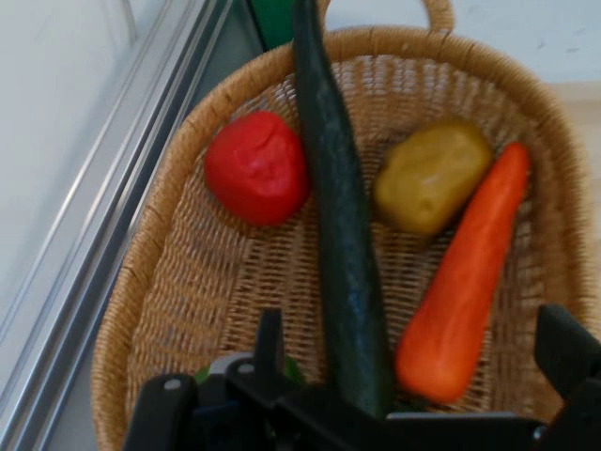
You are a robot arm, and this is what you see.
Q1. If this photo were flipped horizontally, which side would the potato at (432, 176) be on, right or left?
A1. left

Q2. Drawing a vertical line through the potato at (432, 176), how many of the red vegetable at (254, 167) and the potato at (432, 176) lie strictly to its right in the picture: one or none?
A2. none

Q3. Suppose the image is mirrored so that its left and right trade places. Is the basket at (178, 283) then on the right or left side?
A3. right

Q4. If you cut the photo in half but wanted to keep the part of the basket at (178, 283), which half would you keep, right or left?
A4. left

